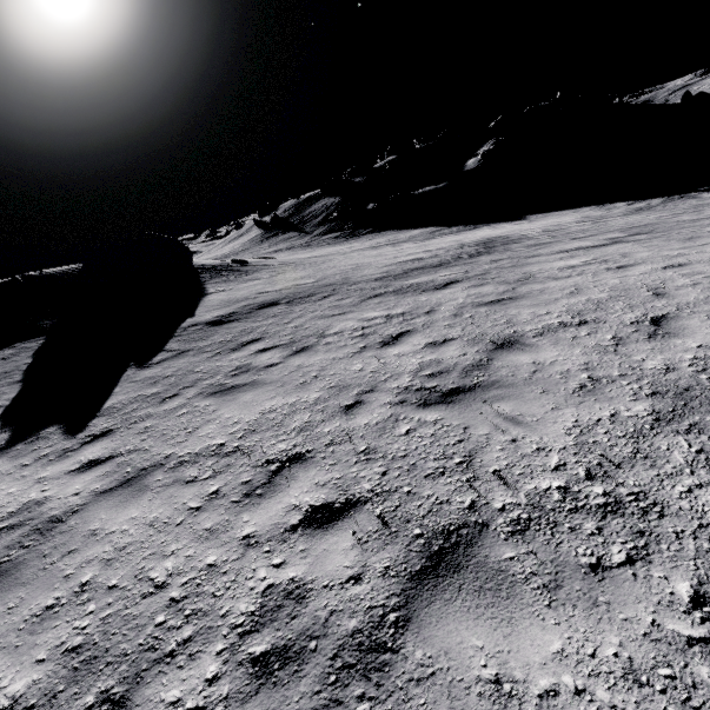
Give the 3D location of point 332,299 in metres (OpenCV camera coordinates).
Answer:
(-0.75, -1.82, 12.33)

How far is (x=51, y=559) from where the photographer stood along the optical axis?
3781 millimetres

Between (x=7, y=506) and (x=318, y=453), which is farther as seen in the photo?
(x=7, y=506)

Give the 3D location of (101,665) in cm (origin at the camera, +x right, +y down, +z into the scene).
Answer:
(-181, 221, 265)

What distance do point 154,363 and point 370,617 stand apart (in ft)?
30.0

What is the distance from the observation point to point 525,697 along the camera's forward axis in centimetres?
202

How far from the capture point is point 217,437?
5.40 m

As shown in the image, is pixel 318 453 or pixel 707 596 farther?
pixel 318 453

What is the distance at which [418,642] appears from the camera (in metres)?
2.37

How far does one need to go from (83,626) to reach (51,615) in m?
0.44

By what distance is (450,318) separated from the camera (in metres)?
7.97

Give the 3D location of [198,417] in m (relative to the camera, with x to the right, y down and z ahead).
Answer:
(-2.60, 1.03, 6.18)

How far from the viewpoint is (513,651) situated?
7.29ft

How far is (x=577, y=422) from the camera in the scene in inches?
158

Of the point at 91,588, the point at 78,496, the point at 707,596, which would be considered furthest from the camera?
the point at 78,496

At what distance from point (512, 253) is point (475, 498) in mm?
13125

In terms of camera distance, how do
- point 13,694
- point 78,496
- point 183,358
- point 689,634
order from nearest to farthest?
point 689,634 < point 13,694 < point 78,496 < point 183,358

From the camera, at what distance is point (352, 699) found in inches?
85.2

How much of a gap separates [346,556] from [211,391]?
4963mm

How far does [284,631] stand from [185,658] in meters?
0.70

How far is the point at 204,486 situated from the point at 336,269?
1610 centimetres

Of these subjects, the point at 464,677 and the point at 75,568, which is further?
the point at 75,568

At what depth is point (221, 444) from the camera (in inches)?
204
